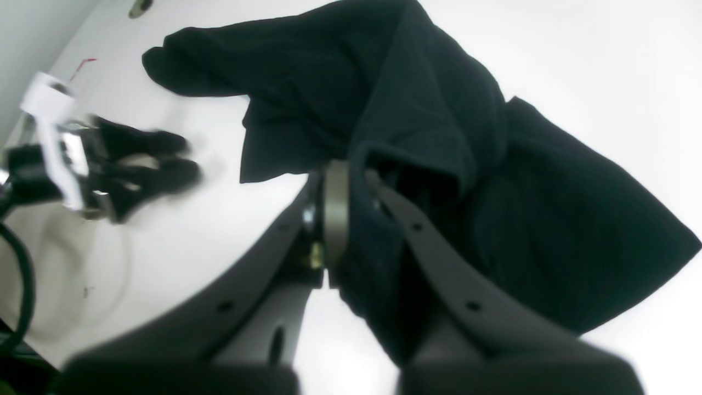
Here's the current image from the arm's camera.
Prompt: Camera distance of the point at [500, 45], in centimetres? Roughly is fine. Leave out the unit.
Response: 34

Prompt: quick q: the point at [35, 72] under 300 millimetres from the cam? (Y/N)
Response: N

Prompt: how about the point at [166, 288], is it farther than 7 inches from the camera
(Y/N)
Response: Y

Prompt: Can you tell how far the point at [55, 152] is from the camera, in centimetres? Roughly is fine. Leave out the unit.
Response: 29

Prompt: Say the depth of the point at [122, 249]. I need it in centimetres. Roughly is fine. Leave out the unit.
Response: 39

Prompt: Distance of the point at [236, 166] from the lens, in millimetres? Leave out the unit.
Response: 388

